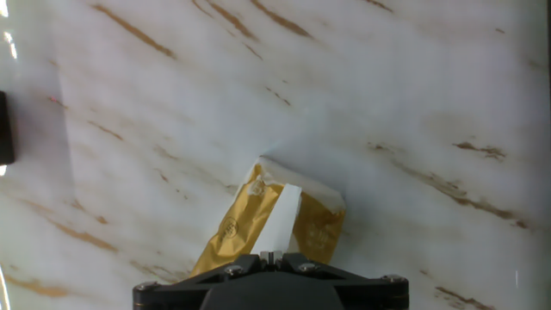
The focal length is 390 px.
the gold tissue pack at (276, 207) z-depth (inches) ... 10
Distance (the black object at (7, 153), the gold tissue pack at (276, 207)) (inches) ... 11
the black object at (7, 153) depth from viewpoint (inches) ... 15
